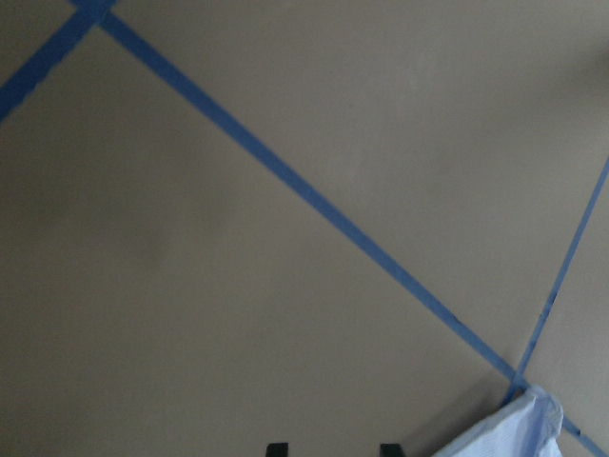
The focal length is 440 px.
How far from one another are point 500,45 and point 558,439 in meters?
0.347

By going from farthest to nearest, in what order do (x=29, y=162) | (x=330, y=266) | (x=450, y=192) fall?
(x=450, y=192) > (x=330, y=266) > (x=29, y=162)

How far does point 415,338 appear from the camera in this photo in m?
0.310

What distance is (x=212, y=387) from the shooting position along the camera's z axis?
23.8cm

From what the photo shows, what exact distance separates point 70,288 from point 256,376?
0.108 meters

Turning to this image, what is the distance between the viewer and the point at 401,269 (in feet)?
0.991

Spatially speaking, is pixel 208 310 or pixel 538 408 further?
pixel 538 408

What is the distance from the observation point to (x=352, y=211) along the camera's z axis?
28.2cm

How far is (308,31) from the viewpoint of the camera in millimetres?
264

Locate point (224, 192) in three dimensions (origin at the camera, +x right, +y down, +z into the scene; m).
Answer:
(-0.044, -0.021, 0.239)

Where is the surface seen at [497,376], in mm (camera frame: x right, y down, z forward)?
(155, 117, 356)

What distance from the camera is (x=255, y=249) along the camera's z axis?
0.249 meters

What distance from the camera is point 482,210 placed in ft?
1.121

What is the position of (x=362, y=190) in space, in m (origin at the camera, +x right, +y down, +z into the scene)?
(0.037, -0.026, 0.286)

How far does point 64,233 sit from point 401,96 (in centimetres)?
22.2

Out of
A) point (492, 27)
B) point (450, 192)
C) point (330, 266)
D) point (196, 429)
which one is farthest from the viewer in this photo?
point (492, 27)

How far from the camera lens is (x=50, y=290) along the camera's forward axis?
0.199 meters

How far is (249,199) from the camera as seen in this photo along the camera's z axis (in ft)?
0.809

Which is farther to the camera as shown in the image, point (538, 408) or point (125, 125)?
point (538, 408)

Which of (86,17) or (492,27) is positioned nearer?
(86,17)

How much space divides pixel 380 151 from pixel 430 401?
182 mm

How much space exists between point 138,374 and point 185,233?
0.073 m

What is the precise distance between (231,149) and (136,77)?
0.058 m
